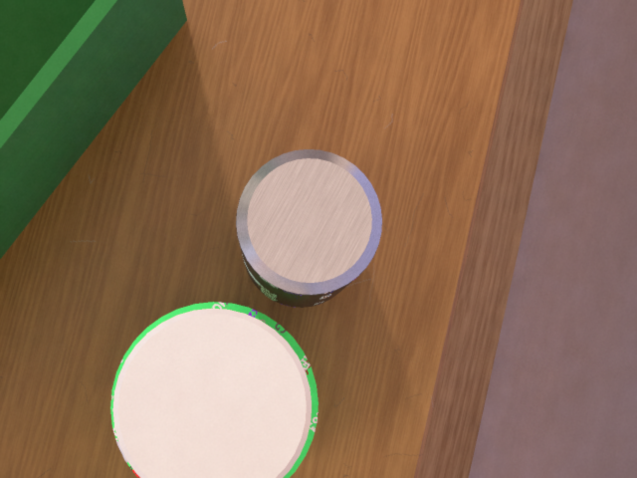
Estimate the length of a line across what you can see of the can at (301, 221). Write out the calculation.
True size ≈ 5.3 cm
Endpoints: (254, 174), (357, 277)
Apparent size = √((357 − 254)² + (277 − 174)²) = 146 px
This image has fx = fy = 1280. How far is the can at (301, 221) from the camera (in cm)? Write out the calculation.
Depth = focal length × true size / apparent size = 1280 × 5.3 / 146 = 46.5 cm
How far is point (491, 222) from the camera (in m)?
1.54
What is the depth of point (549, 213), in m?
1.40
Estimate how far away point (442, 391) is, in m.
1.52
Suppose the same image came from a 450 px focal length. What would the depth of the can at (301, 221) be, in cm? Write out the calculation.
Depth = focal length × true size / apparent size = 450 × 5.3 / 146 = 16.3 cm
